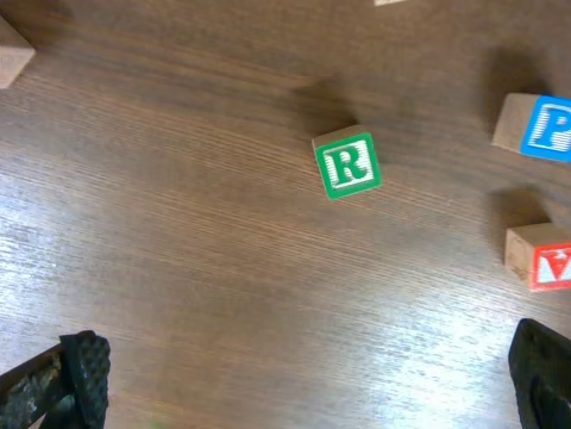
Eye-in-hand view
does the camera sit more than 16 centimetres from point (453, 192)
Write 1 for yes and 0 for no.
1
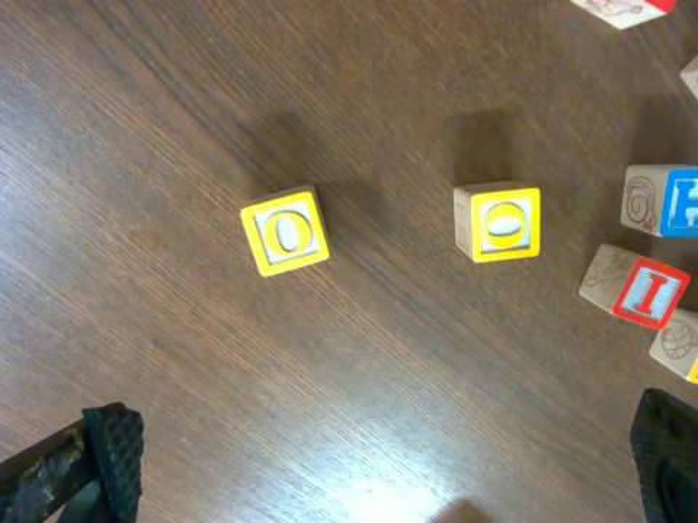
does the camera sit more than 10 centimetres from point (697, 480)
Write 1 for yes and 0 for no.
0
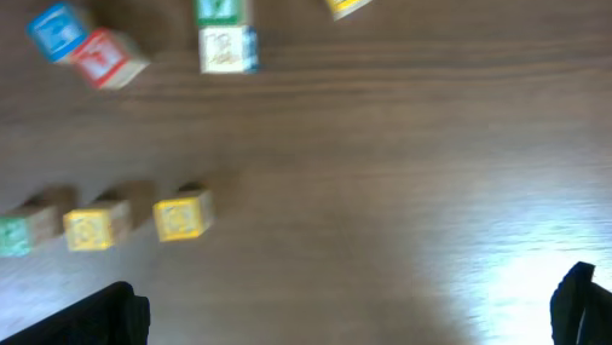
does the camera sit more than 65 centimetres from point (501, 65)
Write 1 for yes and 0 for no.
0
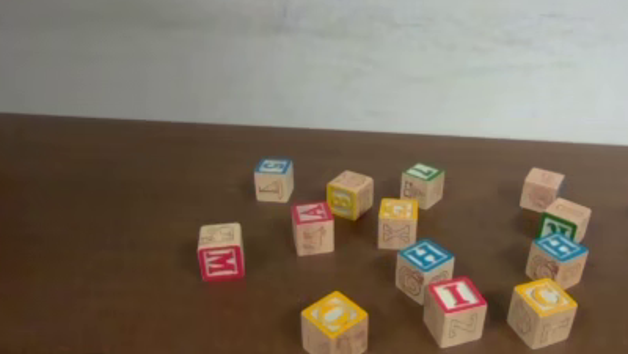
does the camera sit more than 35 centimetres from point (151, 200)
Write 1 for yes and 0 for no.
1
